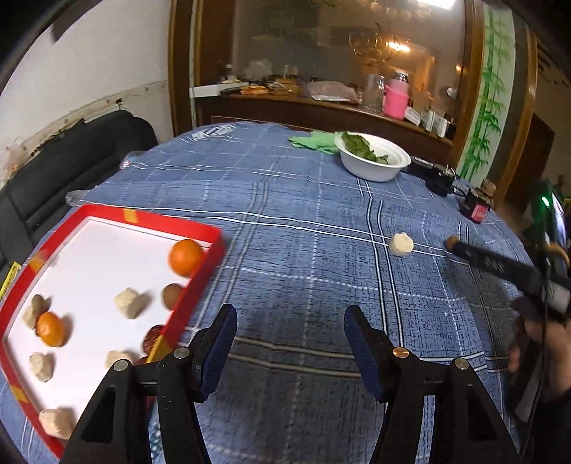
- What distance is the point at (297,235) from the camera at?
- About 0.243 m
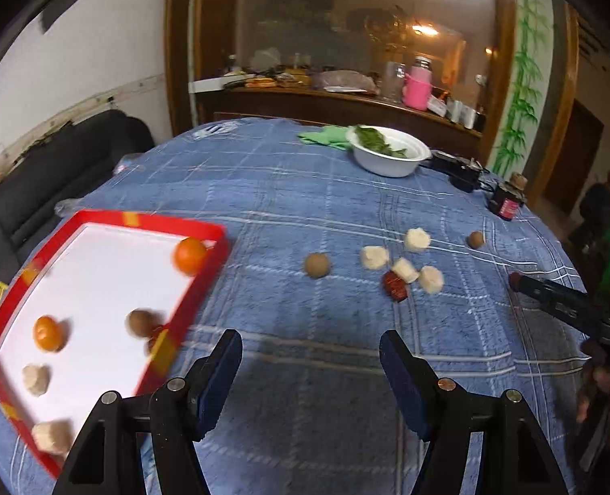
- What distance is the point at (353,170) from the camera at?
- About 0.403 m
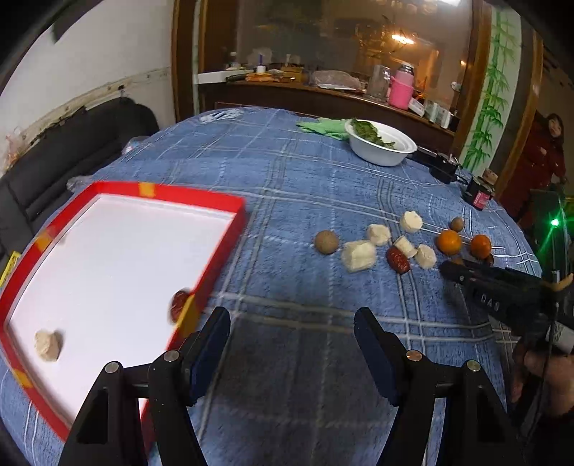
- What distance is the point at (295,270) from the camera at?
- About 0.189 m
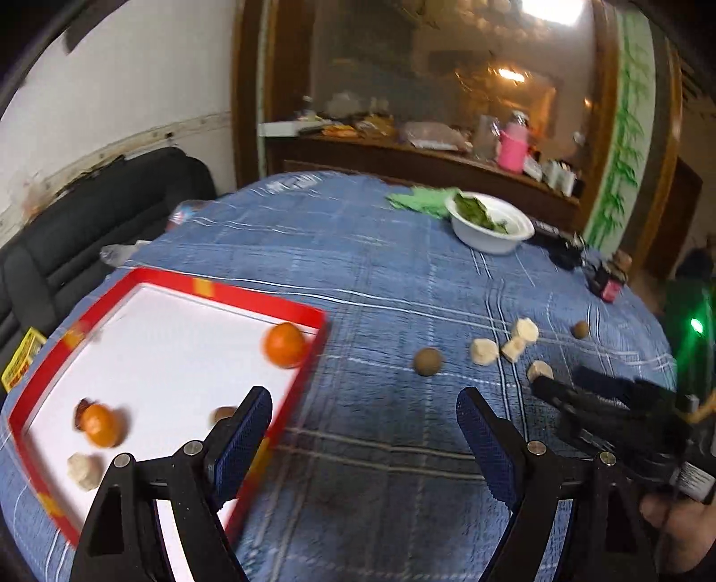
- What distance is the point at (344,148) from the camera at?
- About 0.798 m
